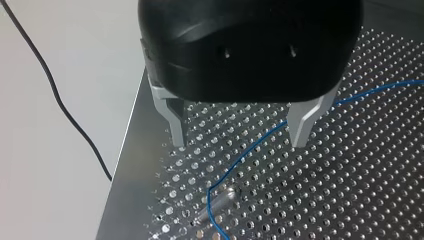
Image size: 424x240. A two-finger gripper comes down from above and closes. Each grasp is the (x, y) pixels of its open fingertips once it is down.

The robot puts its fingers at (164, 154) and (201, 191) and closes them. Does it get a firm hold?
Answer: No

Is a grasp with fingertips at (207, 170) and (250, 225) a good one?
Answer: Yes

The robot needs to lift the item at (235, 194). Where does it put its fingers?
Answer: [[211, 184], [235, 218]]

